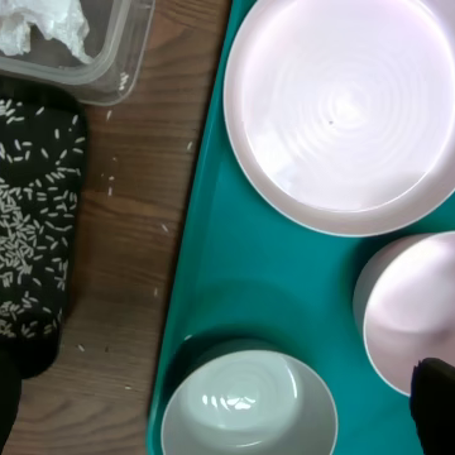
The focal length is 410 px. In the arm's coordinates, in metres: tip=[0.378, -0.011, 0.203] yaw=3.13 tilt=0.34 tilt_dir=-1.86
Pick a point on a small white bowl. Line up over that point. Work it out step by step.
Small white bowl: at (441, 283)
Where the gripper would land: (188, 240)
Gap right in the picture ≈ 0.193 m
Gap up in the picture ≈ -0.035 m
Picture right, in the arm's axes = (cos(yaw), sin(yaw)) = (cos(3.13), sin(3.13)) = (-1.000, 0.012)
Picture up, in the arm's axes = (-sin(yaw), cos(yaw)) = (-0.012, -1.000)
Move = gap right · picture right + gap up · picture up = 0.193 · (-1.000, 0.012) + (-0.035) · (-0.012, -1.000) = (-0.193, 0.037) m
Target = tip + move = (0.378, -0.011) + (-0.193, 0.037) = (0.185, 0.026) m
Distance to move = √((-0.193)² + 0.037²) = 0.197 m
Lined up to begin with (within 0.02 m)? 0.197 ≥ 0.02, so no
